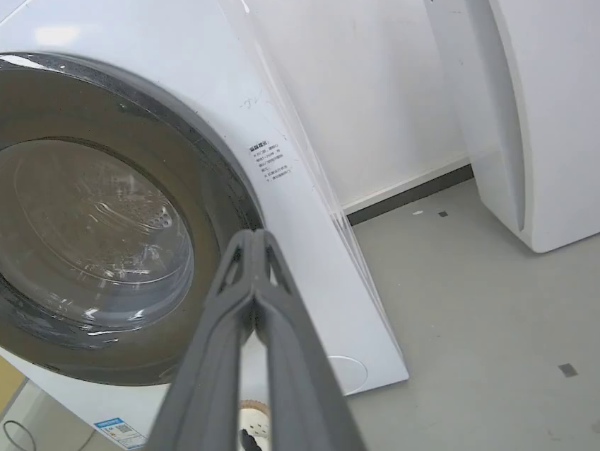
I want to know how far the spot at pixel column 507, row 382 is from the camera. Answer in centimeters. 56.3 cm
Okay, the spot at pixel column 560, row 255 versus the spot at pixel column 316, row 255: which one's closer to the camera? The spot at pixel column 316, row 255
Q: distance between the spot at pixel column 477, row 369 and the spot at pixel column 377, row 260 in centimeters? 34.3 cm
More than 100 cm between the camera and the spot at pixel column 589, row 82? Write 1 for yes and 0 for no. 0
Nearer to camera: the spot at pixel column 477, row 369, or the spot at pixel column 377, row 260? The spot at pixel column 477, row 369
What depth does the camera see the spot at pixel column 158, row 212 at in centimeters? 44.9 cm
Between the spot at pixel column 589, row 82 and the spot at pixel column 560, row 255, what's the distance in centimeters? 31.9 cm
